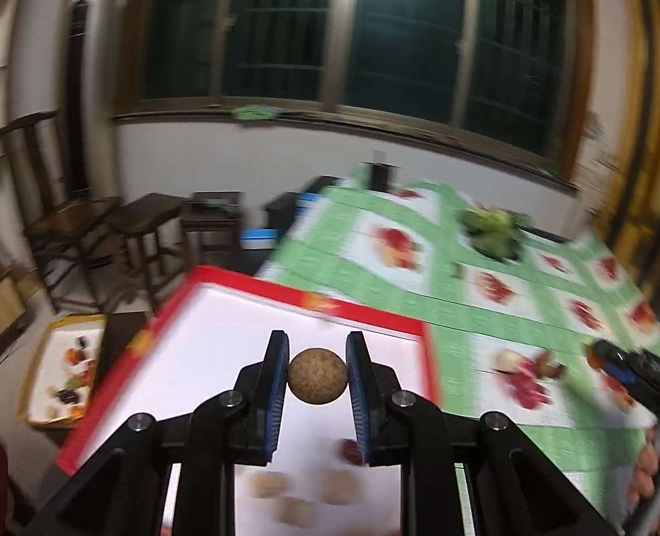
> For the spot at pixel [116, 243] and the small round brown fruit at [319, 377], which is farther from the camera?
The spot at pixel [116, 243].
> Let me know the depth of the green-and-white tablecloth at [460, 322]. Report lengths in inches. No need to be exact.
About 15in.
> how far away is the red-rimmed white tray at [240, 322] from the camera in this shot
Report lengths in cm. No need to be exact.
About 31cm.
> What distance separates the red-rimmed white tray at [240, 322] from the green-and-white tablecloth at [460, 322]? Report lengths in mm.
About 278mm.
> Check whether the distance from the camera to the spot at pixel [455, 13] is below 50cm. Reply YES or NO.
NO.
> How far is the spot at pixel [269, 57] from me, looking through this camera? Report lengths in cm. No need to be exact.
About 137cm.
